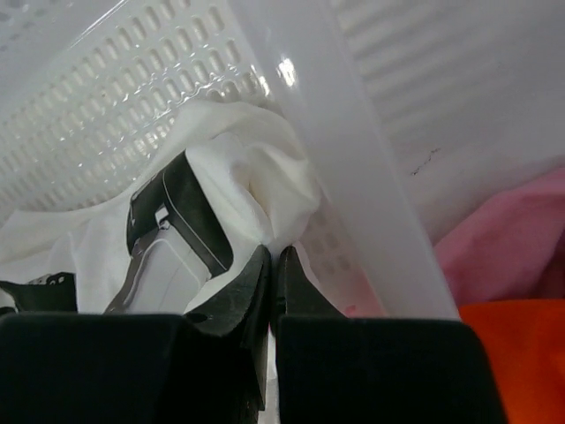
Input: What's the distance from my viewpoint to point <493, 246>?
[A] 9 centimetres [B] 17 centimetres
Output: B
Input: Which is farther from the spot the photo was taken from, point <282, 225> or point <87, 22>?
[A] point <87, 22> [B] point <282, 225>
Output: A
Input: Is it more than 10 centimetres from the camera to point <482, 162>?
[A] No [B] Yes
Output: B
Input: how far away is point <523, 232> from the camera in this shot
[A] 16 centimetres [B] 29 centimetres
Output: A
Input: Let me know whether point <410, 111> is farther from the camera than 32 centimetres.
[A] No [B] Yes
Output: A
Input: the camera and point <207, 287> less than 7.1 centimetres apart?
[A] No [B] Yes
Output: A
